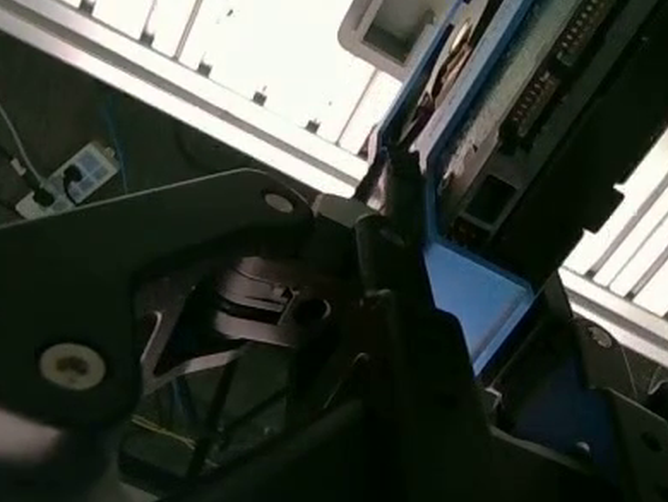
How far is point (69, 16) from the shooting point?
0.46 meters

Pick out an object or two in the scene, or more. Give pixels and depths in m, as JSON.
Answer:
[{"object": "disk", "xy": [590, 50], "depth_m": 0.102}]

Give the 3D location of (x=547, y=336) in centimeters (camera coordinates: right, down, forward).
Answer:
(4.1, 1.7, 12.8)

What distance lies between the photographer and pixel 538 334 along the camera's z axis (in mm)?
130

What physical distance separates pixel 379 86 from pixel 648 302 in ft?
0.89

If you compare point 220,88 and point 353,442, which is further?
point 220,88

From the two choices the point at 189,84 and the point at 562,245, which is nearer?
the point at 562,245

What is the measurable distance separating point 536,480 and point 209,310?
0.179 ft

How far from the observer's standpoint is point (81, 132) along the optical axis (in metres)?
1.39

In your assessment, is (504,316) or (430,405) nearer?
(430,405)

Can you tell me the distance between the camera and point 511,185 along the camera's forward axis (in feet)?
0.37

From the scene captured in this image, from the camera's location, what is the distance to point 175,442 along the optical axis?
5.344 feet

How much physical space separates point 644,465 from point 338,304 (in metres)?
0.05

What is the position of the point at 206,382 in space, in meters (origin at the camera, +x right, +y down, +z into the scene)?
(-0.278, 0.291, 1.534)

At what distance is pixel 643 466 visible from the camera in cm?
8.4

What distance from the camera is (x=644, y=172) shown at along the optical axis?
466 mm

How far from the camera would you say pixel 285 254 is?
11.0cm

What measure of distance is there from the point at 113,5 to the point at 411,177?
0.37 m
